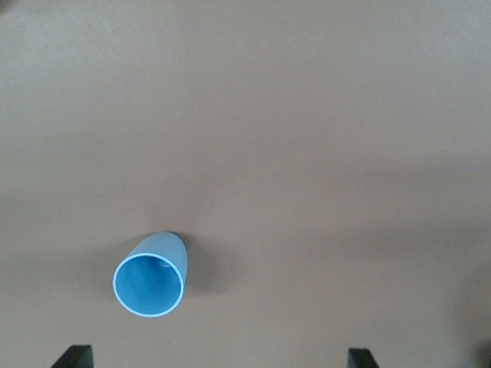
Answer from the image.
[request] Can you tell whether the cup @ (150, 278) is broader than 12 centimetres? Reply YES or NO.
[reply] NO
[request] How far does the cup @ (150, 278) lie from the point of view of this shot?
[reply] 544 millimetres
